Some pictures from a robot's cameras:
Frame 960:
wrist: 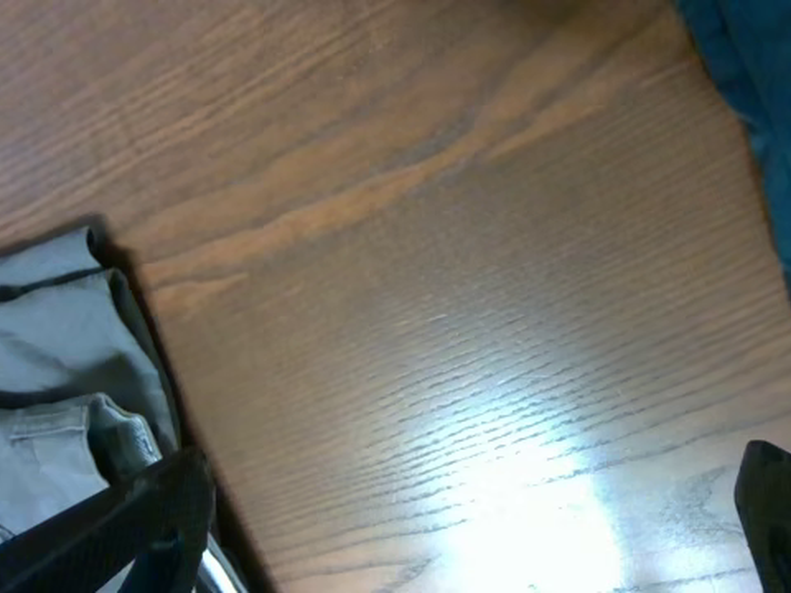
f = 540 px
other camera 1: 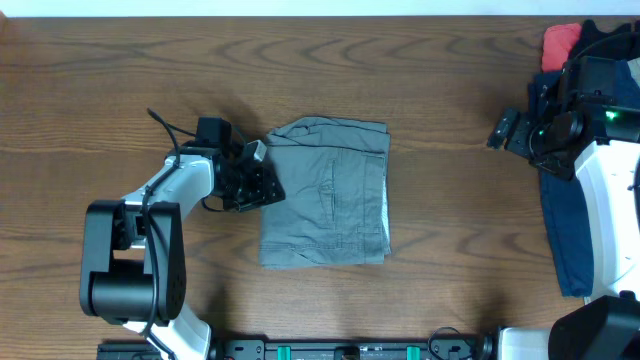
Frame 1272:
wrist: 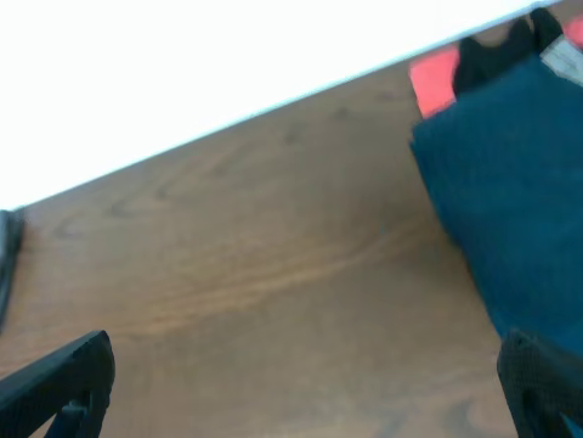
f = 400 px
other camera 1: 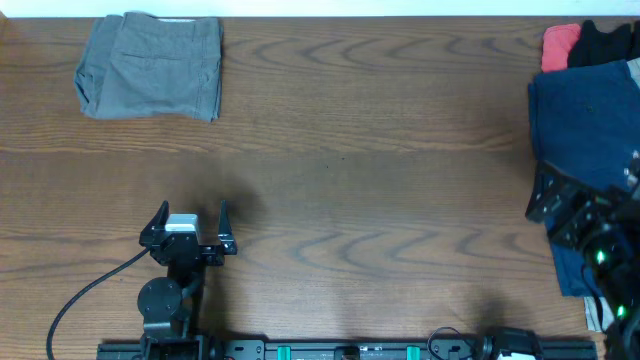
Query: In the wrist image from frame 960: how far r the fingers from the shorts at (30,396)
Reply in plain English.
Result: The shorts at (30,396) are located 35 cm from the end effector's fingertips.
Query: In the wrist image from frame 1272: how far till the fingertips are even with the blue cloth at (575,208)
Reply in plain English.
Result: Only counting the approach direction, the blue cloth at (575,208) is forward of the fingertip plane by 32 cm.
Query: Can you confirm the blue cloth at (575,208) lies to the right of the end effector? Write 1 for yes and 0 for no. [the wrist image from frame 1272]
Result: 1
